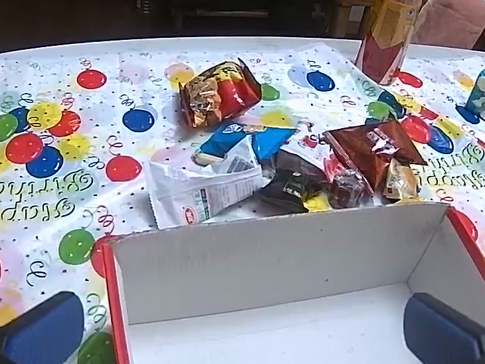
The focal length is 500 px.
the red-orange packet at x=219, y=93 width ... 0.067 m
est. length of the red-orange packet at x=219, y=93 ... 0.095 m
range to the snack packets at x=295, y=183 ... 0.496 m
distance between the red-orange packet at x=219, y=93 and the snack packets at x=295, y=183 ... 0.149 m
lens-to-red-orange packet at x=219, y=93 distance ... 0.565 m
